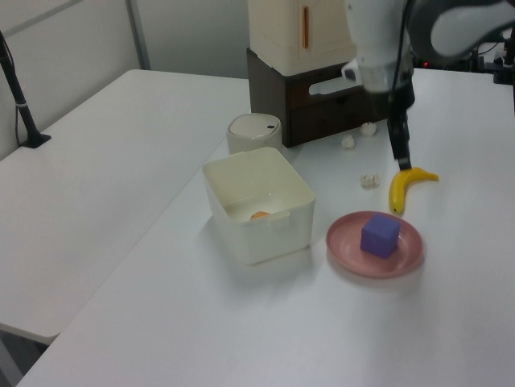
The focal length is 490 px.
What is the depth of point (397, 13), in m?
0.759
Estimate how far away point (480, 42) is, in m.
0.696
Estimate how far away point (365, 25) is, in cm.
76.0
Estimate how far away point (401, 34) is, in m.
0.785
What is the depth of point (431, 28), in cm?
67.7
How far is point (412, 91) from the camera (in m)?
0.858
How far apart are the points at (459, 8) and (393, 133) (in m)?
0.240
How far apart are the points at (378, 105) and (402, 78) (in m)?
0.065
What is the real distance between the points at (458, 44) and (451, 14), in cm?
4.3
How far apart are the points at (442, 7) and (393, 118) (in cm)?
23.1
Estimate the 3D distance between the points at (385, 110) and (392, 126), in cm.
3.3
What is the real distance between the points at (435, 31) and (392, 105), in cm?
18.6
